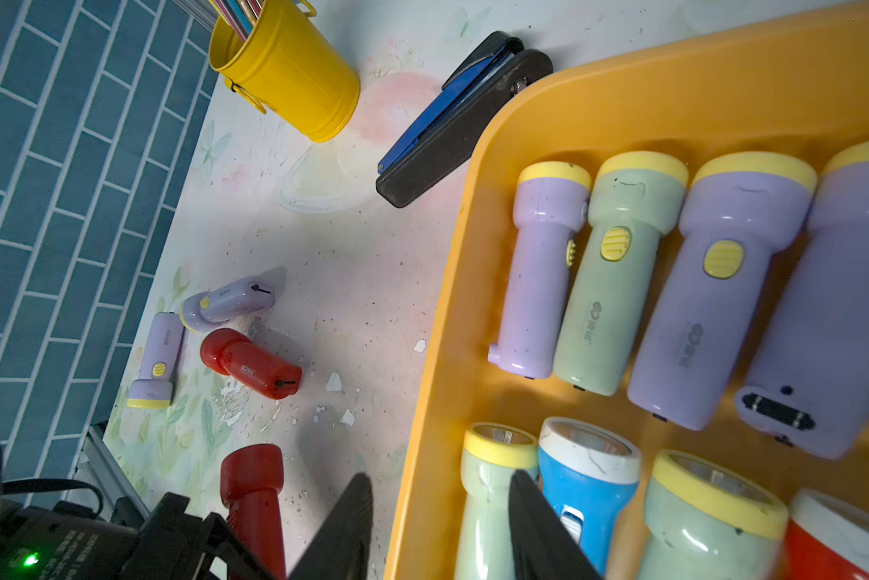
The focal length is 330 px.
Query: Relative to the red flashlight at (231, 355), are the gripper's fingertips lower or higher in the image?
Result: lower
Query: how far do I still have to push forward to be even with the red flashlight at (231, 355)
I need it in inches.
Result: ~8.6 inches
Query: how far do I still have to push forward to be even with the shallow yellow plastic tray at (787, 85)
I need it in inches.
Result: ~4.3 inches
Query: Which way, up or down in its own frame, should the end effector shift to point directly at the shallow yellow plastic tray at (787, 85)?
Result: up
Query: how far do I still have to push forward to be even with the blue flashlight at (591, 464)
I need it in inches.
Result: ~1.8 inches
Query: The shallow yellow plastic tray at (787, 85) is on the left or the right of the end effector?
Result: right
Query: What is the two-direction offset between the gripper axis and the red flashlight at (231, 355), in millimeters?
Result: left: 210 millimeters / down: 119 millimeters
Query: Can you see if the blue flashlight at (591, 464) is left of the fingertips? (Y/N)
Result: N
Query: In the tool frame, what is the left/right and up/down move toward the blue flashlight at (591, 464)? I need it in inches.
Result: right: 3.0 inches / down: 1.9 inches
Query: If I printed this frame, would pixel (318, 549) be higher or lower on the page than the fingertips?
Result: lower
